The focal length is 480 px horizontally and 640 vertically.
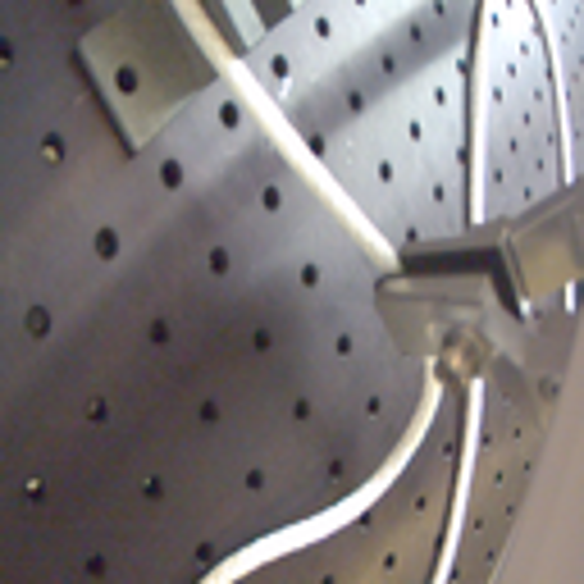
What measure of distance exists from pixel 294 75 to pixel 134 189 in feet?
0.208

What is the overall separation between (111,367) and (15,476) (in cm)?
3.5

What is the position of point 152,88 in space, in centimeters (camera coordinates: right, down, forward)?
(-4.0, -4.3, 12.5)

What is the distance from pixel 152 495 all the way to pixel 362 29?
14.6 centimetres

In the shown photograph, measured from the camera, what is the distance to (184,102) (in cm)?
13.0

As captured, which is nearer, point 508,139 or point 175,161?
point 175,161

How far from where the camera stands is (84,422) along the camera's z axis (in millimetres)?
120

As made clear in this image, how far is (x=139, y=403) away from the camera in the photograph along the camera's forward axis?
5.07 inches

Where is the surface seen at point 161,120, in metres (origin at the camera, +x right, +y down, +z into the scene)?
(-0.037, -0.036, 0.126)

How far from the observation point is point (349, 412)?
174mm

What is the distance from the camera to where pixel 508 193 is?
240 millimetres

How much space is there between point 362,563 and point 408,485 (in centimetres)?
3.2

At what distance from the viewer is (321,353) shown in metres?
0.166

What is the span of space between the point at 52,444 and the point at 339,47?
139mm

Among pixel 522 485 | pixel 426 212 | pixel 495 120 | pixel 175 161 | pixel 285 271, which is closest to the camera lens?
pixel 175 161

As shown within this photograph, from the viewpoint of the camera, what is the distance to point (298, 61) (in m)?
0.157

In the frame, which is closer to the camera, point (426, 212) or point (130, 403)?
point (130, 403)

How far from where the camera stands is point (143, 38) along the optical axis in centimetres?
12.2

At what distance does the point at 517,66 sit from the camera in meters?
0.249

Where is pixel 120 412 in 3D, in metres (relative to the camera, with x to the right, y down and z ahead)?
(-0.049, 0.024, 0.126)

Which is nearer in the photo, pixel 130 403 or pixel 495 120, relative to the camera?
pixel 130 403

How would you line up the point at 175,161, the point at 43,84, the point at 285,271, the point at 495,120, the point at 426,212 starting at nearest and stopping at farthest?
the point at 43,84
the point at 175,161
the point at 285,271
the point at 426,212
the point at 495,120

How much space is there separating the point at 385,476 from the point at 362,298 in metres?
0.050
